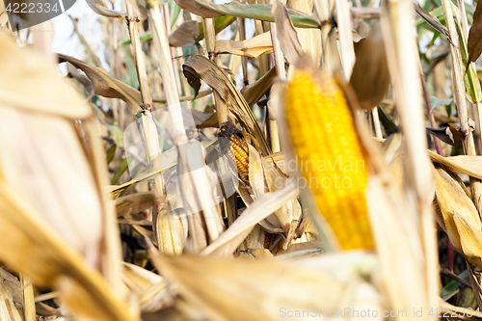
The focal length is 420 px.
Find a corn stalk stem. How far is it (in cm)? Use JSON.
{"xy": [213, 58], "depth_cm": 75.7}
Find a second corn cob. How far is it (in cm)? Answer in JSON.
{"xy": [330, 155], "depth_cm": 38.2}
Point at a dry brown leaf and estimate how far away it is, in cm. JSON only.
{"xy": [225, 93], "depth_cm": 67.5}
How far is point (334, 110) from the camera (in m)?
0.383
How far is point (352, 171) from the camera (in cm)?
38.4
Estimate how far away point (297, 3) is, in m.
0.701
